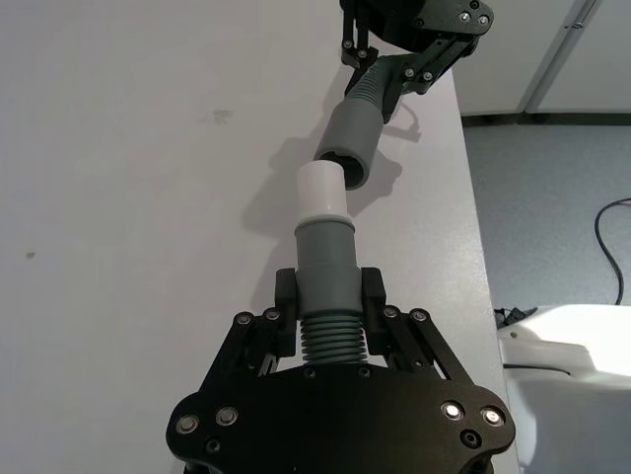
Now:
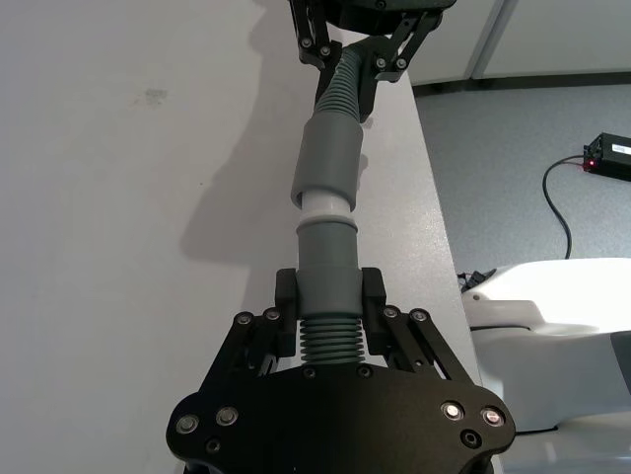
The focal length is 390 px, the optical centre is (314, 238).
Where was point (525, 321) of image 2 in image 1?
[565, 365]
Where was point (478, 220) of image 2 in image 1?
[522, 256]
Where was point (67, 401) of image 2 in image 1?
[121, 383]
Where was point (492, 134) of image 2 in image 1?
[543, 170]
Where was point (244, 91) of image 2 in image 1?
[300, 115]
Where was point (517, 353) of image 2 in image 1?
[554, 397]
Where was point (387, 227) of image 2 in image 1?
[427, 254]
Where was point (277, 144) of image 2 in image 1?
hidden
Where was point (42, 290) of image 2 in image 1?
[108, 282]
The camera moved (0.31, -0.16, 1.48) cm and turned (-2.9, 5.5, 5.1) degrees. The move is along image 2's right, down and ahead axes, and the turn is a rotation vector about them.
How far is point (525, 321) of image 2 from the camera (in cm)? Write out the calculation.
Match in image 1: (565, 365)
Lens distortion: small
Without the rotation = (565, 365) rotated by (2.9, -5.5, -5.1) degrees = (521, 318)
Parallax in x = 521 - 525 = -4 px, too small to triangulate
Depth: about 57.2 cm
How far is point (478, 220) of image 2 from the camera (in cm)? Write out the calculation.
Match in image 1: (522, 256)
Lens distortion: small
Without the rotation = (522, 256) rotated by (2.9, -5.5, -5.1) degrees = (476, 220)
Parallax in x = 476 - 478 = -2 px, too small to triangulate
Depth: about 87.3 cm
